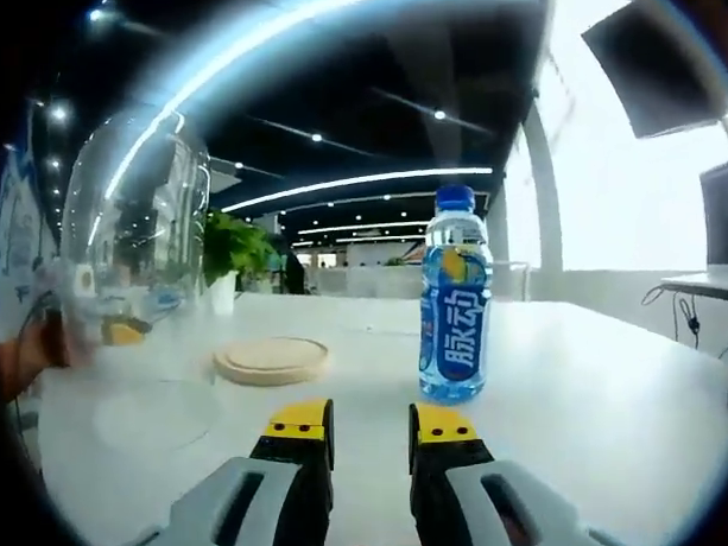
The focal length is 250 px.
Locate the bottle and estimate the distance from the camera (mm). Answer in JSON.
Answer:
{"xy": [454, 300], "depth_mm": 208}

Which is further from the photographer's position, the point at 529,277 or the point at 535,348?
the point at 529,277

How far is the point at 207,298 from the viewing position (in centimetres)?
63.6

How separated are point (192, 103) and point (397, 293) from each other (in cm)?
307.5

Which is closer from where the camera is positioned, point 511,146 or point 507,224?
point 511,146

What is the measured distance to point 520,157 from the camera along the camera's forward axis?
8.552 ft

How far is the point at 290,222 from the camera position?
4.911 metres

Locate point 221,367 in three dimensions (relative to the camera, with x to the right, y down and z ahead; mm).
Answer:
(-175, 113, 257)

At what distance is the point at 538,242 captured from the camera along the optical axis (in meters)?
2.200

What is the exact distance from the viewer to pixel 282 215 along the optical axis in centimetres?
497.6

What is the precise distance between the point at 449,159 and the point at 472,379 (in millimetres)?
4113

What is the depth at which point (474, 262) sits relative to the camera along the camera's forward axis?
0.203 metres

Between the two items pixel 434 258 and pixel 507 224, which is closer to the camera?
pixel 434 258

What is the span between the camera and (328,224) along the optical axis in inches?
191.32

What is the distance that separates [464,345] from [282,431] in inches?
7.05

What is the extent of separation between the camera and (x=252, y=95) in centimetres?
209.3

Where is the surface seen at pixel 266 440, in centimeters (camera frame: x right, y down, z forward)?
(-3.4, 5.6, 6.7)

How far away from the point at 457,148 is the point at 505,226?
1.512 meters
